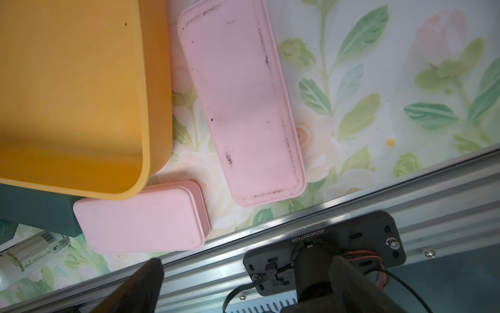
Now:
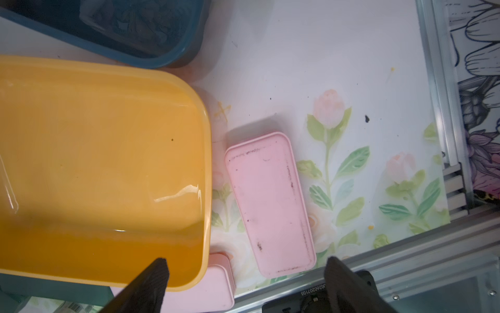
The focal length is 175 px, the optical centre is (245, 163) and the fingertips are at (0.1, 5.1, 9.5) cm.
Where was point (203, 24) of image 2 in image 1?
out of view
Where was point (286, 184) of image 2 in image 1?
[259, 59]
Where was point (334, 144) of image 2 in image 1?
[333, 9]
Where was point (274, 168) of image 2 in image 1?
[241, 34]
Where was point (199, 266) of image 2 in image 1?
[139, 169]
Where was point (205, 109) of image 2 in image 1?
out of view
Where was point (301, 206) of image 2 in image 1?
[283, 95]
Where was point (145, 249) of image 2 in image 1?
[99, 166]
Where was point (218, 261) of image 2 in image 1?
[183, 184]
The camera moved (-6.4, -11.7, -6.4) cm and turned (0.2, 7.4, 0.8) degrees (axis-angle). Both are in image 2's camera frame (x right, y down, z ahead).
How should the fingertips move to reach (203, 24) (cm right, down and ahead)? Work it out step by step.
Same point in image 1: out of view, so can't triangulate
Depth by eye ~ 19.0 cm
Right of the camera ~ -4.6 cm
Down from the camera ~ -14.1 cm
From the fingertips = (right, down, depth) - fingertips = (-4.6, -14.1, 19.0) - (0.1, 5.1, 9.5) = (-4.7, -19.2, 9.5) cm
Would closing now pinch that exact spot? no
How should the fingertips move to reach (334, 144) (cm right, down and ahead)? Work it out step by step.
Same point in image 1: (333, 9)
Lens distortion: small
With the camera's turn undone = (333, 9) rotated by (-0.2, -7.4, -0.8) degrees = (304, 17)
Parallax in y = 17 - 144 = -127 px
Pixels from centre = 17 - 163 = -146 px
Depth = (focal length * move down - pixels from centre * move ahead) / parallax = (175 * (-11.7) - (-146) * (-6.4)) / (-127) = (-2047.5 - 934.4) / (-127) = -2981.9 / (-127) = 23.5 cm
Right of the camera ~ 12.0 cm
Down from the camera ~ -2.3 cm
From the fingertips = (right, down, depth) - fingertips = (12.0, -2.3, 23.5) - (0.1, 5.1, 9.5) = (11.9, -7.4, 14.0) cm
Would closing now pinch that exact spot? no
